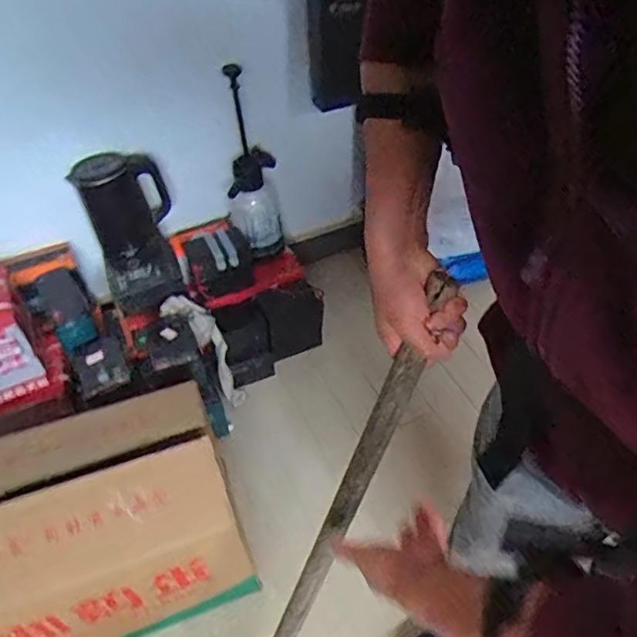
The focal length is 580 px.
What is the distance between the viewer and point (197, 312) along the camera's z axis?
1356mm

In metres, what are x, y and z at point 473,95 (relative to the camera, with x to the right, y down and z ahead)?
(0.080, -0.115, 0.297)

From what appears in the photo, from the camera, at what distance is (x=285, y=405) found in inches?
61.85

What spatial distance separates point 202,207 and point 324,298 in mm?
425

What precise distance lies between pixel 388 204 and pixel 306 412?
1174 mm

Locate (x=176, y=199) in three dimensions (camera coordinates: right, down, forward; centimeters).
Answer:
(-36.4, -30.5, 147.7)

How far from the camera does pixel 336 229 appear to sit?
5.536 feet

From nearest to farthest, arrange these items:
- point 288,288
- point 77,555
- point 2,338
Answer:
point 77,555
point 2,338
point 288,288

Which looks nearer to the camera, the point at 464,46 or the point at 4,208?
the point at 464,46

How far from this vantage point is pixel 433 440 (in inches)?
48.05

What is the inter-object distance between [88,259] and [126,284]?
16.4 centimetres

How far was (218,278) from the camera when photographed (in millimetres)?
1395

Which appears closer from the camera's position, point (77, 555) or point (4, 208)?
point (77, 555)

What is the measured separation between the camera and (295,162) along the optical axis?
4.821 feet

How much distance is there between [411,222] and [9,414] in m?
1.08

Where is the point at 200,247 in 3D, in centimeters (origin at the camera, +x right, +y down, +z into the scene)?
(-28.5, -17.0, 139.0)

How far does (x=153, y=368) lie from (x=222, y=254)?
32.5 centimetres

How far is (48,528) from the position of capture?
2.882ft

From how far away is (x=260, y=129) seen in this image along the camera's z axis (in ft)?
4.32

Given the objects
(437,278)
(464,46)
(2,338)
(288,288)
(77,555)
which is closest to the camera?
(464,46)

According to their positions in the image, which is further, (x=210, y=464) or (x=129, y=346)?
(x=129, y=346)

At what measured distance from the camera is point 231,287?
1413 mm

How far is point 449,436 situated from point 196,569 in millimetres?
575
